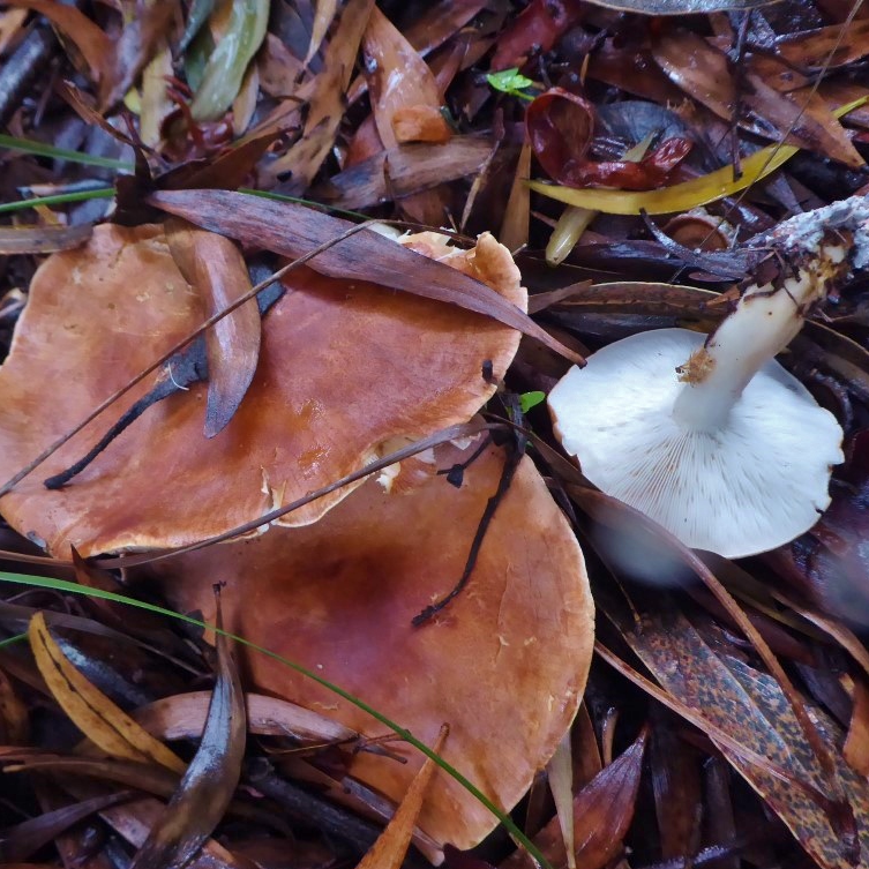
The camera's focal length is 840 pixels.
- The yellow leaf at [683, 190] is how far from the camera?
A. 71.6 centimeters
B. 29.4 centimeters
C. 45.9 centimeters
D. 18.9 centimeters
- D
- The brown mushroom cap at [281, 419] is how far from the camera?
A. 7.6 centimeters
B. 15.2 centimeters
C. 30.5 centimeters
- B
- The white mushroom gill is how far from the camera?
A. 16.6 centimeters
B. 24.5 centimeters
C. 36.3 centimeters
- A
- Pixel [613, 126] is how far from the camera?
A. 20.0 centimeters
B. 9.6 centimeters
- A
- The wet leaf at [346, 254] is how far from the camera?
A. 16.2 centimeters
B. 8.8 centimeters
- A
